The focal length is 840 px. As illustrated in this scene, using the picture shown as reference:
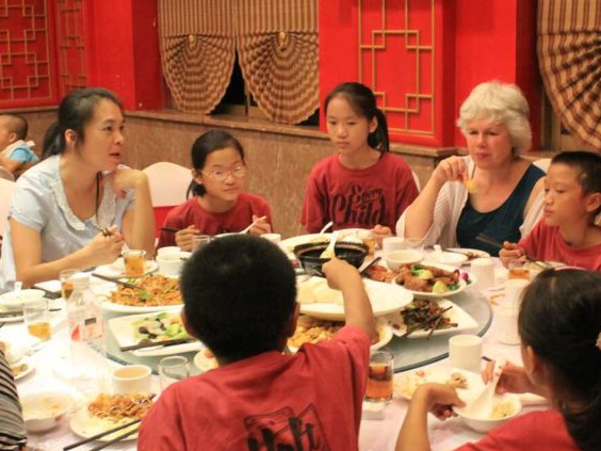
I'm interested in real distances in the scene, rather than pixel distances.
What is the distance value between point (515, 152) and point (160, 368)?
197cm

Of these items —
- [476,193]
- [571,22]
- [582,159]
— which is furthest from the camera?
[571,22]

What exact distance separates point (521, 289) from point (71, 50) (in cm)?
650

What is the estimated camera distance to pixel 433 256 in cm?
286

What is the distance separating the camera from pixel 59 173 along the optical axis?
3.14 m

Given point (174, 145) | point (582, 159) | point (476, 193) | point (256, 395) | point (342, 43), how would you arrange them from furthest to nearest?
point (174, 145) → point (342, 43) → point (476, 193) → point (582, 159) → point (256, 395)

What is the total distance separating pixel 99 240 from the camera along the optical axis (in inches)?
112

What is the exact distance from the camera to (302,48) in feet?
18.2

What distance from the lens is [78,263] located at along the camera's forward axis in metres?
2.89

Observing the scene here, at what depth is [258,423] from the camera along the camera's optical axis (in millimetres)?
1392

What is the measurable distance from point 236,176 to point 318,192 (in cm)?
50

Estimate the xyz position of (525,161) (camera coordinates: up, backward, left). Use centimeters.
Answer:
(26, -332, -91)

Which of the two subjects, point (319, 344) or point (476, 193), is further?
point (476, 193)

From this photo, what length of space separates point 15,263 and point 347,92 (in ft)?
4.74

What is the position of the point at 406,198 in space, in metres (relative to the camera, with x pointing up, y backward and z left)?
(0.11, -3.59, -0.45)

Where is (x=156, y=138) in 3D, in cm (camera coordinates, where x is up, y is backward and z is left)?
(71, -698, 116)

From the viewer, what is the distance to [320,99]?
17.8 feet

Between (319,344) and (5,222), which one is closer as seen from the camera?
(319,344)

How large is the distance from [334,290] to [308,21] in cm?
361

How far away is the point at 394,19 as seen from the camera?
4.75 metres

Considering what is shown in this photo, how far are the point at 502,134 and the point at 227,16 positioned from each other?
11.4ft

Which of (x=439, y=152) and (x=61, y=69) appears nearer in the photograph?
(x=439, y=152)

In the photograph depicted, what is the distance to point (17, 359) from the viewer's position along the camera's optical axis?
2083 millimetres
